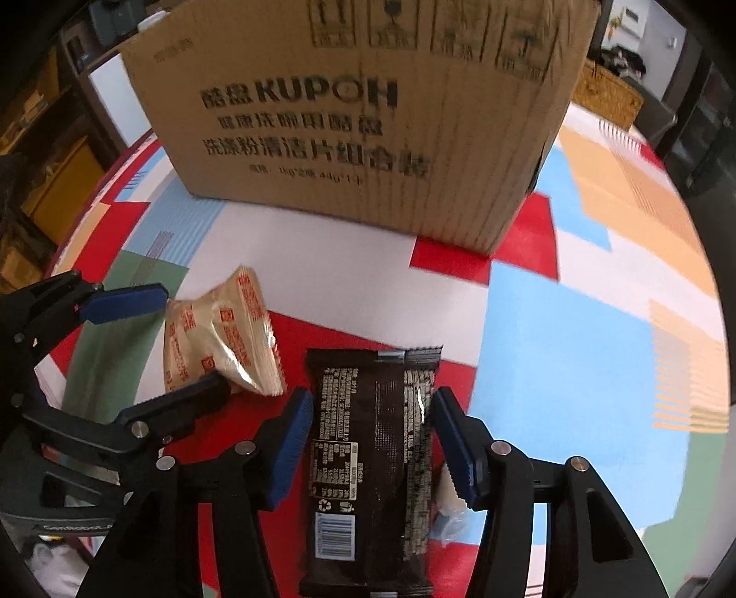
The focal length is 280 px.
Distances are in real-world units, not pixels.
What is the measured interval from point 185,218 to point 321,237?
0.124 meters

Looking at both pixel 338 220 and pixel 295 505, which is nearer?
pixel 295 505

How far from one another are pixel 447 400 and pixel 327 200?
0.124 metres

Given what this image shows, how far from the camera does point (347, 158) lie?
0.393ft

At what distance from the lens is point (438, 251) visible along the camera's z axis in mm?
160

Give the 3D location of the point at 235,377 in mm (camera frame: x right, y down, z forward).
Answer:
(-56, 25, 106)

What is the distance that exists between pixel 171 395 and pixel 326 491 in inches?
2.90

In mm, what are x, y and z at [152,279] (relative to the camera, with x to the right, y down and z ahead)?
(-162, -28, 162)

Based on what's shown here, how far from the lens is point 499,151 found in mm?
89

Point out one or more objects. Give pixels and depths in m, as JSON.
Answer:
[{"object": "dark brown snack wrapper", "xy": [372, 451], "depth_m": 0.107}]

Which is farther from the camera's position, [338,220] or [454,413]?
[338,220]

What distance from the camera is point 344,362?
12.4cm

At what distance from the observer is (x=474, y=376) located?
133mm

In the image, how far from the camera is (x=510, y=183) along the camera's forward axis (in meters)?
0.101

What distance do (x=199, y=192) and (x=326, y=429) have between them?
0.196 m

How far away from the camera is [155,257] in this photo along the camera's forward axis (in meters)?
0.170

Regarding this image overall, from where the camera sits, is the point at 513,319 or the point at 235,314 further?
the point at 513,319

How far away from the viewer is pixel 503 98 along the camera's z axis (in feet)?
0.223
